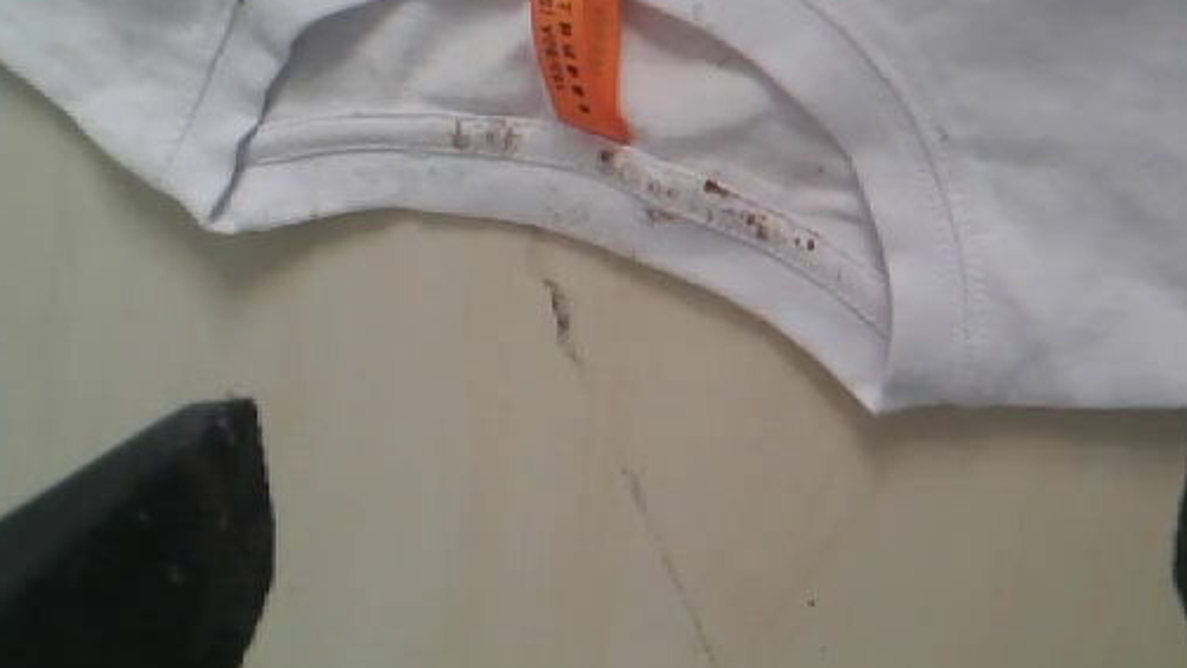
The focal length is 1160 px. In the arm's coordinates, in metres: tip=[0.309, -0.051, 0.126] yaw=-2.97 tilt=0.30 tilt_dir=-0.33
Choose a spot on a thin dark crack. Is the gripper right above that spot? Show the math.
Thin dark crack: at (666, 558)
Going straight down, the gripper lands at: (894, 190)
Gap right in the picture ≈ -0.052 m
Gap up in the picture ≈ -0.096 m
Picture right, in the arm's axes = (cos(yaw), sin(yaw)) = (cos(-2.97), sin(-2.97)) = (-0.985, -0.171)
Picture up, in the arm's axes = (-sin(yaw), cos(yaw)) = (0.171, -0.985)
Move = gap right × picture right + gap up × picture up = -0.052 × (-0.985, -0.171) + (-0.096) × (0.171, -0.985) = (0.035, 0.103) m
Target = tip + move = (0.309, -0.051) + (0.035, 0.103) = (0.344, 0.052) m
Distance to move = √(0.035² + 0.103²) = 0.109 m
Lined up (within 0.02 m)? 0.109 ≥ 0.02, so no
